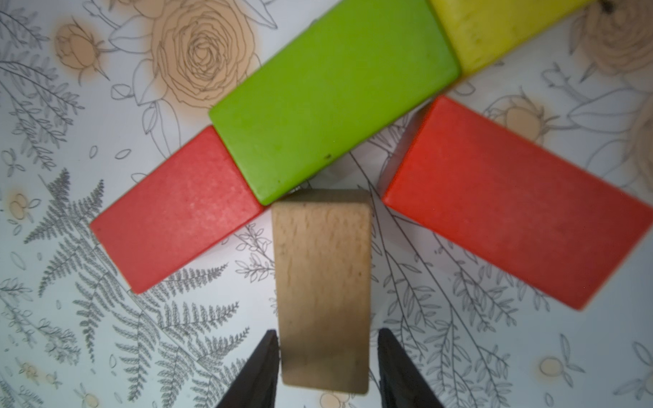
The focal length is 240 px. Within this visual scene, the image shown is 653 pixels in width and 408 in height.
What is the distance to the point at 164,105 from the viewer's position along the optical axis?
3.98 inches

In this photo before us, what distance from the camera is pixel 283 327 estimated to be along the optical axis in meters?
0.077

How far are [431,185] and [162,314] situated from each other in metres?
0.136

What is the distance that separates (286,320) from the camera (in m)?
0.077

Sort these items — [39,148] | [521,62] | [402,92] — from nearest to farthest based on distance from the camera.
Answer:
[402,92] → [521,62] → [39,148]

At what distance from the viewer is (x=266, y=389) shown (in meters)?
0.077

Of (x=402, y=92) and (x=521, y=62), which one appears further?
(x=521, y=62)

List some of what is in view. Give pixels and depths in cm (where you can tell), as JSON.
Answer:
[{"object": "plain tan wooden brick", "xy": [322, 286]}, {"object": "green painted brick", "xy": [331, 88], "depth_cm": 6.3}]

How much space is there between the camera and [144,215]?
0.257 ft

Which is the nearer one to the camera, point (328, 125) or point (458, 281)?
point (328, 125)

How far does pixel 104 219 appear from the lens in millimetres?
81

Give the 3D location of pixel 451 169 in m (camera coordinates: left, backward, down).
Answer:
(-0.032, -0.063, -0.008)

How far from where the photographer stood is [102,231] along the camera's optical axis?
8.2 cm

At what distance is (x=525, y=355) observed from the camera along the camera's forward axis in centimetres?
9.9

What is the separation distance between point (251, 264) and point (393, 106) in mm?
84

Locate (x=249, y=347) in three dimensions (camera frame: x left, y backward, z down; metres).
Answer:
(0.037, -0.117, 0.065)

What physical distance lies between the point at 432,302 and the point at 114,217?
12.2 cm

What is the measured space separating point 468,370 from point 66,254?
19.9 centimetres
